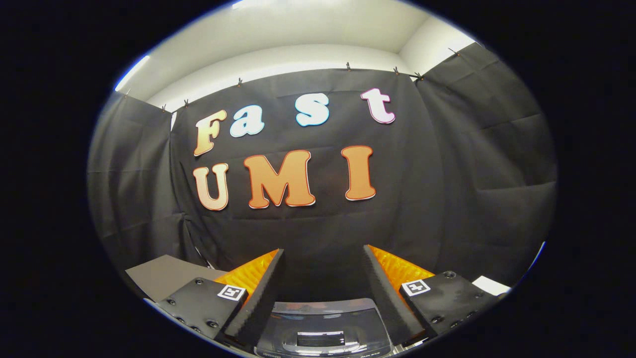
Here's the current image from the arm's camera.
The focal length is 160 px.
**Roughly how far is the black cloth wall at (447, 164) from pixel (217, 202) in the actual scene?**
It comes to 146.9cm.

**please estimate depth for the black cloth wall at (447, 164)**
Its depth is about 77.9cm.

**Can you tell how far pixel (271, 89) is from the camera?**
Around 90.6cm.

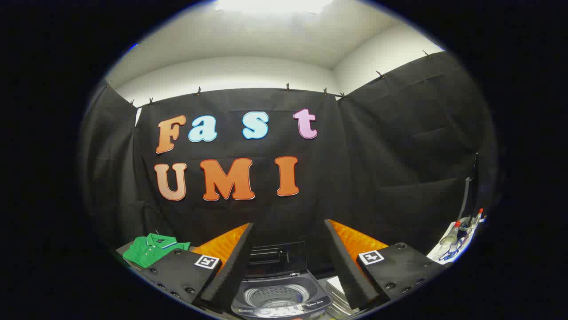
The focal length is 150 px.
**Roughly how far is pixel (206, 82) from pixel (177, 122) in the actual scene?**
It comes to 107.5cm.

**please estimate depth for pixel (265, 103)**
Its depth is about 115.4cm.

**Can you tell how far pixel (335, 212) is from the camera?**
Around 107.3cm.

